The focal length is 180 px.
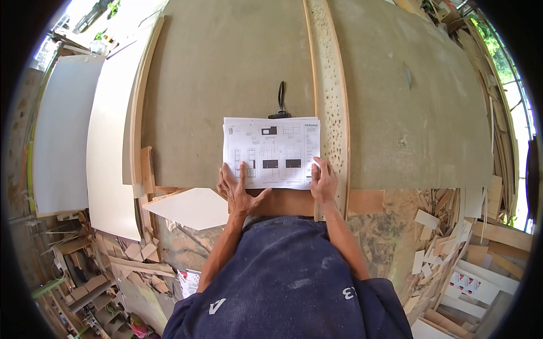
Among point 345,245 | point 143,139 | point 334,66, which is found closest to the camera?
point 345,245

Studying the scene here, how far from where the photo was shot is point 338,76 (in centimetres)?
51.5

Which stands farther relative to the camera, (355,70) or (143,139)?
(143,139)

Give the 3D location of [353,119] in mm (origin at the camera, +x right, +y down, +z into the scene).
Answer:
(284, -209, 542)

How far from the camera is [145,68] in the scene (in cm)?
49.3

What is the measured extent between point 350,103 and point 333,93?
7.3cm

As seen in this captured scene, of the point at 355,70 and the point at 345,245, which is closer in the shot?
the point at 345,245

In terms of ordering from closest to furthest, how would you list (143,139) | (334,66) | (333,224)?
1. (333,224)
2. (334,66)
3. (143,139)

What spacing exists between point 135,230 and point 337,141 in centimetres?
178.8

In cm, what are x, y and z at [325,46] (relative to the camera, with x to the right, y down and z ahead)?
(20.2, -51.3, 50.7)

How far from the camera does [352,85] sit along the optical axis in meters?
0.530

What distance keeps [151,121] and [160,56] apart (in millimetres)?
327

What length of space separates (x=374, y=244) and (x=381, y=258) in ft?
0.614

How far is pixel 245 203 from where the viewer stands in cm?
52.5

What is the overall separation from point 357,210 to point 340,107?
1.191ft

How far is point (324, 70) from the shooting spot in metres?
0.517

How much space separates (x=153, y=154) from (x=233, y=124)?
0.362m

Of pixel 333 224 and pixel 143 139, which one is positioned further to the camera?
pixel 143 139

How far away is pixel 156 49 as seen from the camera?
51.8 centimetres

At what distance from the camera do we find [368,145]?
54.4cm

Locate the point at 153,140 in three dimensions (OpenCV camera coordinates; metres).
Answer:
(-0.474, -0.157, 0.569)

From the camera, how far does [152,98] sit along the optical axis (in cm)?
55.1

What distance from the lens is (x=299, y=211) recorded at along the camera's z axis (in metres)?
0.579
